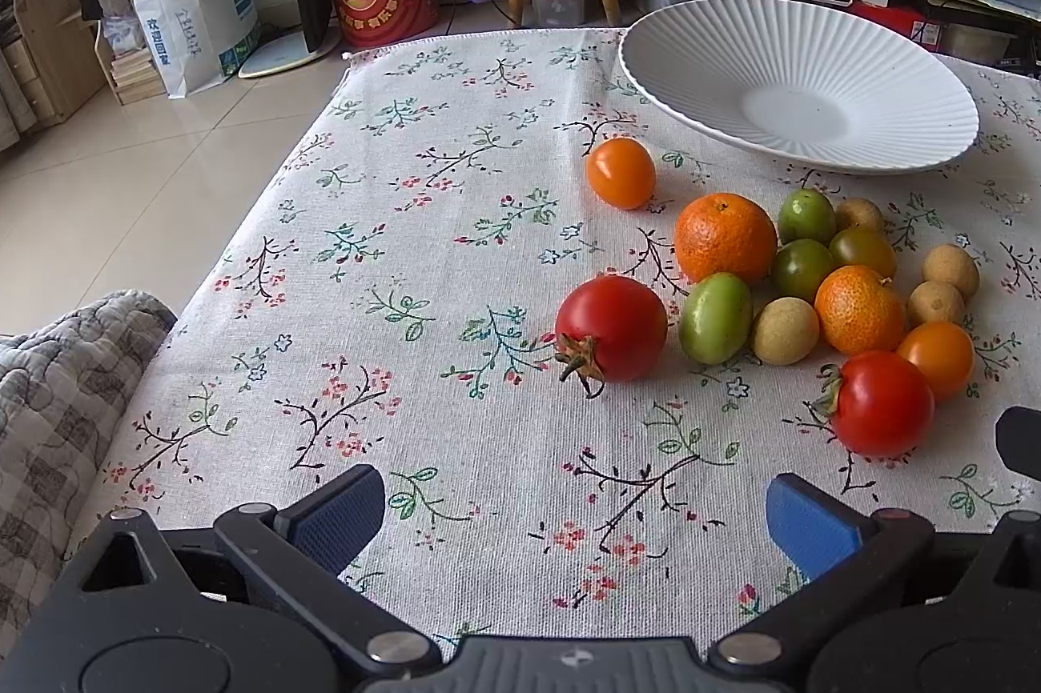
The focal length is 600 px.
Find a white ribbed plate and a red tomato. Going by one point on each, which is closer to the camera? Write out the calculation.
White ribbed plate: pixel (822, 87), depth ≈ 32.8 cm
Red tomato: pixel (613, 326), depth ≈ 19.7 cm
Depths: 19.7 < 32.8
Answer: red tomato
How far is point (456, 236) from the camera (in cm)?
27.3
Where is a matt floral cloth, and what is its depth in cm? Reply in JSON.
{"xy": [377, 311], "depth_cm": 24.4}
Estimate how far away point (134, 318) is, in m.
0.244
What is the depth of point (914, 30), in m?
0.996
